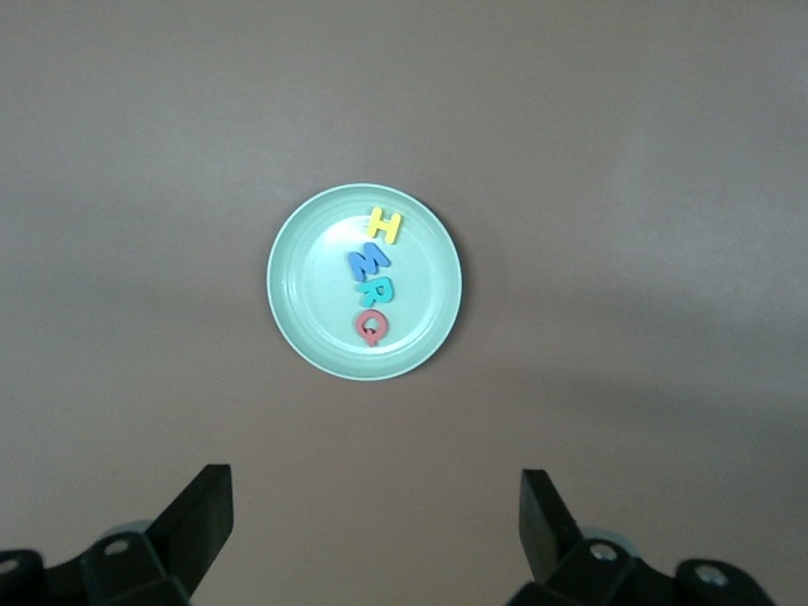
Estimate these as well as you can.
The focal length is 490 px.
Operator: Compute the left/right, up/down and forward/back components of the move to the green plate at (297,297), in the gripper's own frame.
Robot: Left by 10.7 centimetres, up by 4.3 centimetres and forward by 35.8 centimetres
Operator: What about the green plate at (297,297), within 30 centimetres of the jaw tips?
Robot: No
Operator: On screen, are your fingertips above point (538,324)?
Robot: No
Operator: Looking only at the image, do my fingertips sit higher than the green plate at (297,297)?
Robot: No
